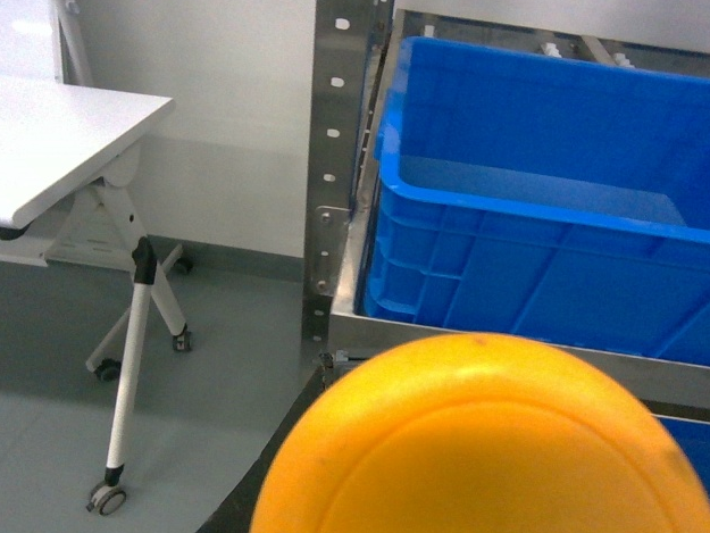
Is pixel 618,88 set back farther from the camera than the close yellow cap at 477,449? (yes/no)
yes
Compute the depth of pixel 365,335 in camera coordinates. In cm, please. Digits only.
42.9
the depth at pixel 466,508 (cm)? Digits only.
6.7
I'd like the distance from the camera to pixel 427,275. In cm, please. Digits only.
37.7
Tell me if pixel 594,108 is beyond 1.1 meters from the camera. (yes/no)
no
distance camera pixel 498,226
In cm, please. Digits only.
33.5
